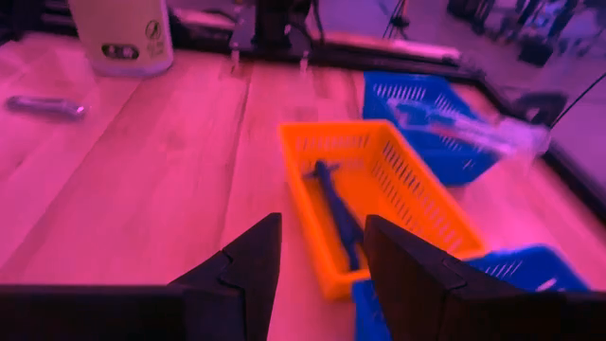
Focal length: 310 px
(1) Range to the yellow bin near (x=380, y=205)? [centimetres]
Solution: Looks like 29 centimeters.
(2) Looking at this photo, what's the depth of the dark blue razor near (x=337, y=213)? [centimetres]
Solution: The camera is 26 centimeters from the dark blue razor near (x=337, y=213).
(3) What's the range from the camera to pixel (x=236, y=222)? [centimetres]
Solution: 26 centimeters from the camera.
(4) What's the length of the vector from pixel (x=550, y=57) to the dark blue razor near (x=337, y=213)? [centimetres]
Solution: About 462 centimeters.
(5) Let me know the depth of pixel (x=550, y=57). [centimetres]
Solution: Roughly 357 centimeters.
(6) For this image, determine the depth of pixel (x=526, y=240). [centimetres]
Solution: Somewhere near 29 centimeters.
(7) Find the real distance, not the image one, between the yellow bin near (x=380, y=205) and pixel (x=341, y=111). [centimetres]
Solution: Straight line: 17 centimeters.
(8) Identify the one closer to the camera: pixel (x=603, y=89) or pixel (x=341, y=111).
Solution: Should be pixel (x=341, y=111).
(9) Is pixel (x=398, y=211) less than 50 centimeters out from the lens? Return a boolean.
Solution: True
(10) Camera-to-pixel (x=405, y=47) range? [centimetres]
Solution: The depth is 60 centimeters.
